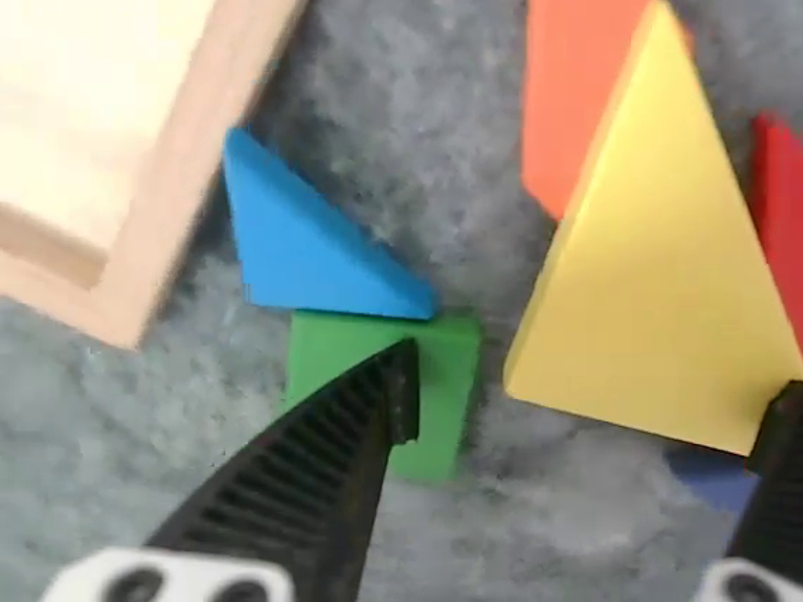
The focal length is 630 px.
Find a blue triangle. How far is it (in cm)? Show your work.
Position in the image: (307, 260)
Edges: (262, 305), (340, 212)
Size in the image = √((340 − 262)² + (305 − 212)²) = 121 px
True size ≈ 2.2 cm
Depth = focal length × true size ÷ size in the image = 630 × 2.2 ÷ 121 = 11.5 cm
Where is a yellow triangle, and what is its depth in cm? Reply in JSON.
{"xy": [655, 330], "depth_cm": 11.0}
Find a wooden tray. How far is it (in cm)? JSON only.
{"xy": [142, 31], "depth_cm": 10.3}
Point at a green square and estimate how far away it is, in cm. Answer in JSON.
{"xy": [330, 341], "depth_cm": 11.5}
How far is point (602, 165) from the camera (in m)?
0.100
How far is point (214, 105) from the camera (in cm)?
10.1
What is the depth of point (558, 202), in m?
0.110
